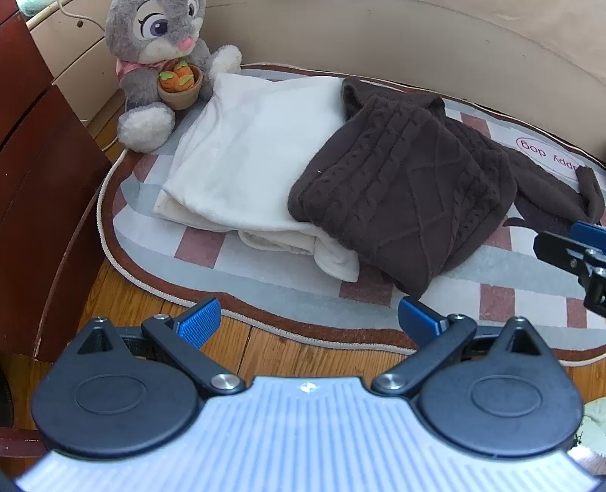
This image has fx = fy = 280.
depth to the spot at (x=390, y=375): 6.5 centimeters
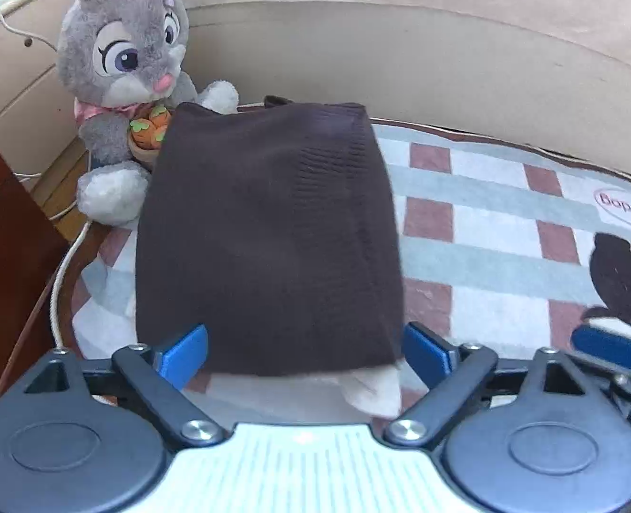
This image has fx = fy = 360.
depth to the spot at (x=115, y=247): 44.9 centimeters
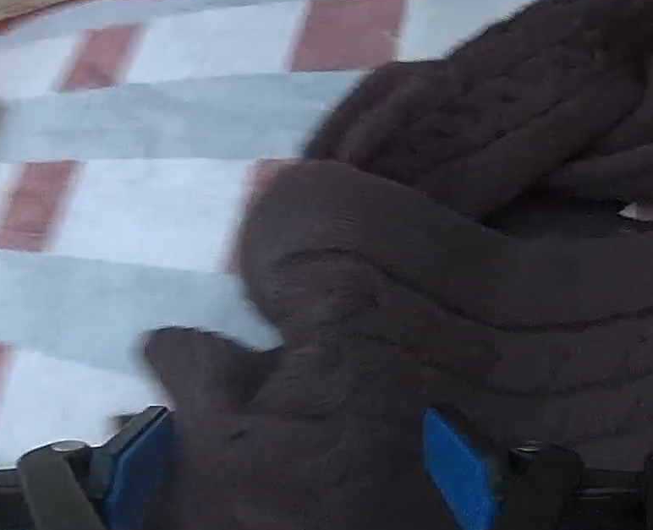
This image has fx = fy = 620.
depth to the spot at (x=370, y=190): 21.5 centimeters
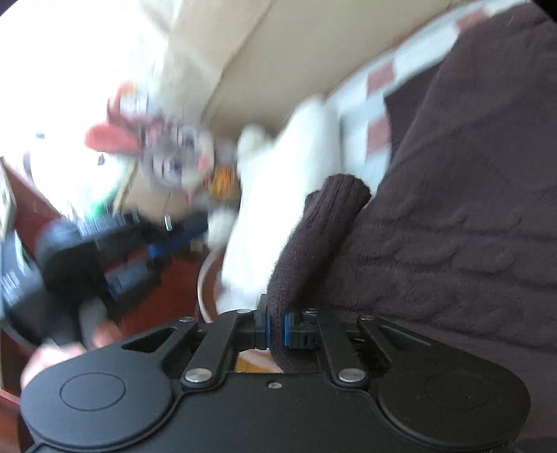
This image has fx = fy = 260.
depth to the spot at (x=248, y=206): 49.9 centimeters
